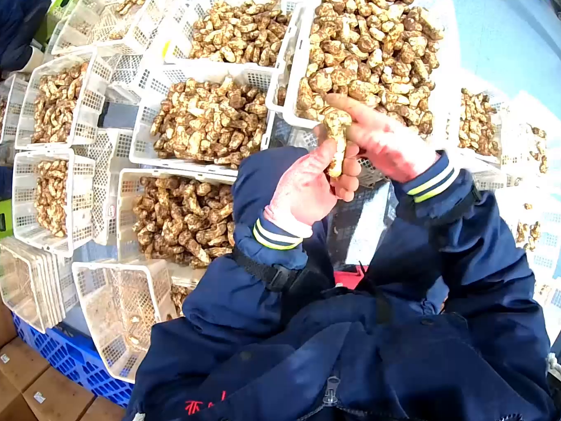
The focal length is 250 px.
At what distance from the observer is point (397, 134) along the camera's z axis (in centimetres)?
26.4

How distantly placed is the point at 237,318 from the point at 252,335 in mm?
33

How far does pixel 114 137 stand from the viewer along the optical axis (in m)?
0.72

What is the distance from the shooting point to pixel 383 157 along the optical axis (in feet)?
0.90

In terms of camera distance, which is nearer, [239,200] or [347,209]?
[239,200]

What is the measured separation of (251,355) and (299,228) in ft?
0.54

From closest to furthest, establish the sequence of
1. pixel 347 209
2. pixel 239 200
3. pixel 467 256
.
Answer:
1. pixel 467 256
2. pixel 239 200
3. pixel 347 209

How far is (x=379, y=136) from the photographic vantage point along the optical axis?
0.26 m

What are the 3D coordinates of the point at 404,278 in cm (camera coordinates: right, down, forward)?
(26.4, 14.4, 48.0)

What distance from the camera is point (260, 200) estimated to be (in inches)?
15.78

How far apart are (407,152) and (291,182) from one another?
0.449 feet

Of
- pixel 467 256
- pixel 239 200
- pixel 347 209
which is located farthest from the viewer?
pixel 347 209

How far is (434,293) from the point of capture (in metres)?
0.42

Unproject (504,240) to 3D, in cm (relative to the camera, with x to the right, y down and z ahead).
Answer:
(27.6, 3.4, 22.1)

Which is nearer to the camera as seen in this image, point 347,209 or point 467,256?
point 467,256

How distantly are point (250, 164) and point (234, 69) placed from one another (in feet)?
1.61

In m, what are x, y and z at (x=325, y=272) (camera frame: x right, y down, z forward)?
(0.083, 0.115, 0.459)

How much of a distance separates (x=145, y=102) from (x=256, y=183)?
0.63m

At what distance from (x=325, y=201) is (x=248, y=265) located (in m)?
0.13

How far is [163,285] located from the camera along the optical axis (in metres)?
0.70

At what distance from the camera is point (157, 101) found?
79.4cm

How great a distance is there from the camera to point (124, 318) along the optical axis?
750 millimetres
